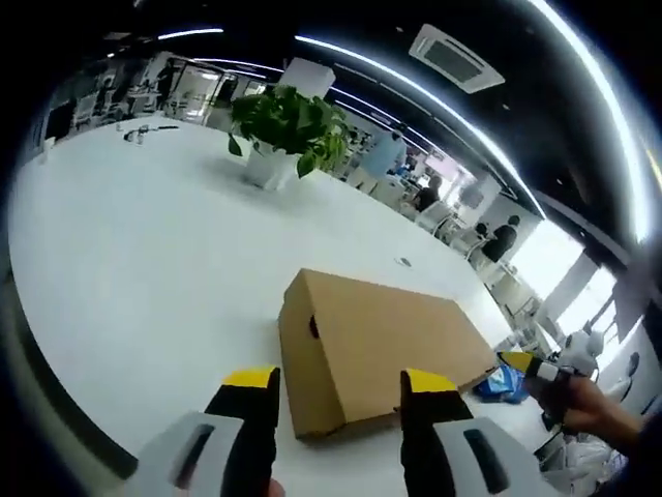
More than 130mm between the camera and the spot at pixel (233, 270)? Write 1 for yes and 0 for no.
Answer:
1
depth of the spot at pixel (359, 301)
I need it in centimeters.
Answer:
22.0cm
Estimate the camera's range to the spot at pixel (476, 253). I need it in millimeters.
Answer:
3054mm
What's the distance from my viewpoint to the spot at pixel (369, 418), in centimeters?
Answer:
12.4cm
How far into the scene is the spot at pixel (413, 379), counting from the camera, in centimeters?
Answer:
9.2cm
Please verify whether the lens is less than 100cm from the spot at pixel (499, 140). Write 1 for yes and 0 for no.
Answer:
0
